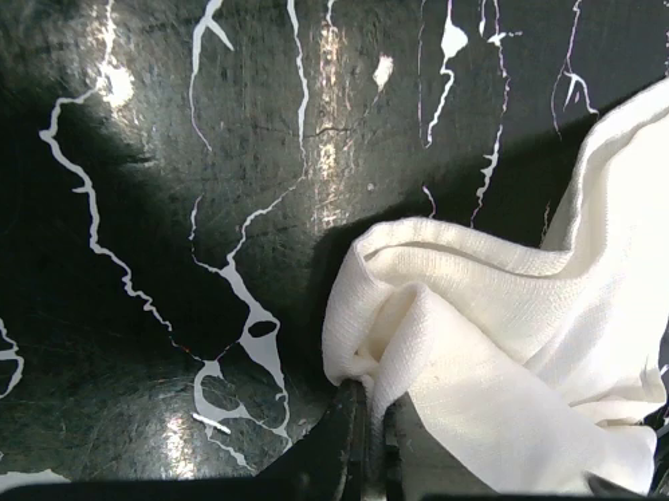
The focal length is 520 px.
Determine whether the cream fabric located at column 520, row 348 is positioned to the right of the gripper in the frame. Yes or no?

yes

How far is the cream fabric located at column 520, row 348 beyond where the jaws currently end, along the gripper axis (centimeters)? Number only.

3.0

